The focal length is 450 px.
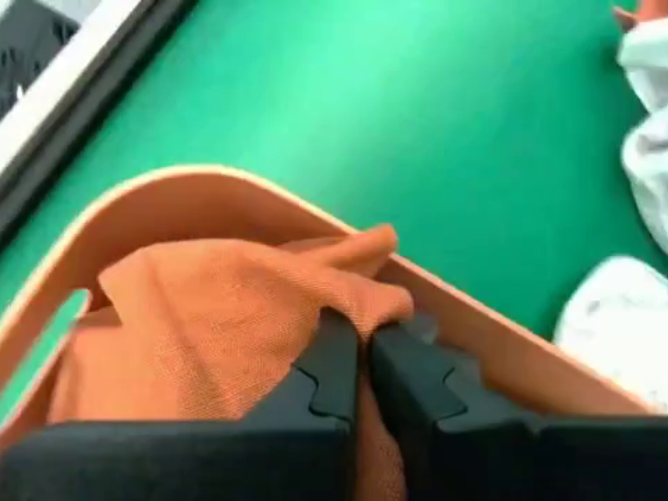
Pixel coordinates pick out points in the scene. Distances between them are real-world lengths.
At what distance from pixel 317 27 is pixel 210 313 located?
26.4cm

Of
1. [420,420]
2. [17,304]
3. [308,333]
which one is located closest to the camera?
[420,420]

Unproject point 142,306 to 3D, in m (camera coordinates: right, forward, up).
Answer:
(-0.047, 0.109, -0.014)

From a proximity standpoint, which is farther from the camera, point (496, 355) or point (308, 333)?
point (496, 355)

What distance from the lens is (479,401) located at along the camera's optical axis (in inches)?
2.50

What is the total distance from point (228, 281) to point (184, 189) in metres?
0.064

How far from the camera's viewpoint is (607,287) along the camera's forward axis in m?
0.291

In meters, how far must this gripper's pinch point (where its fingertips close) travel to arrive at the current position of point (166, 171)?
0.087

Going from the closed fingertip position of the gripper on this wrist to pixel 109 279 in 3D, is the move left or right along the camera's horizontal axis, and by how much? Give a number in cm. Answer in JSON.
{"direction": "left", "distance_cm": 6.5}

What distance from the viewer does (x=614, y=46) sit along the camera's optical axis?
14.63 inches

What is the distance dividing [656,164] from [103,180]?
0.355 metres

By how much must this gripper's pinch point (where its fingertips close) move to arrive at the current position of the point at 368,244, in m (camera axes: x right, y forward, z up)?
(0.005, 0.030, 0.022)

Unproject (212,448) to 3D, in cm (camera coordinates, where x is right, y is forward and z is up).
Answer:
(-1.0, 3.5, -1.6)

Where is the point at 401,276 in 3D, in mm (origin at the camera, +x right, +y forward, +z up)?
(25, 172, -10)

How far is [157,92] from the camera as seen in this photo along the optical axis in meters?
0.273

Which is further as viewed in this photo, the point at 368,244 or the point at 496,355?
the point at 496,355

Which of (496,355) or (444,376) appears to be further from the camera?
(496,355)

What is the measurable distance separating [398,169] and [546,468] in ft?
0.914

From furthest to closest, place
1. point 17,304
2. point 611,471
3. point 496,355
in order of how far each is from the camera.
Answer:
point 496,355 > point 17,304 > point 611,471

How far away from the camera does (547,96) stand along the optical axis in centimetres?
34.6

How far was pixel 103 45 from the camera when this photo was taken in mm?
256

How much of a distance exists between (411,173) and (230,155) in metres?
0.120

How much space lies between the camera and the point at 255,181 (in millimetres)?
156

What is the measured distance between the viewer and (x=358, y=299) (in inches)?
3.97

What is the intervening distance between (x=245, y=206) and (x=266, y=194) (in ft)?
0.045

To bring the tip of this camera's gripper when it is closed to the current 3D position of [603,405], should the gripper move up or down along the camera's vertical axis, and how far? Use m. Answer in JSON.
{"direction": "down", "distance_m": 0.046}

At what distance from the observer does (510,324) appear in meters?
0.176
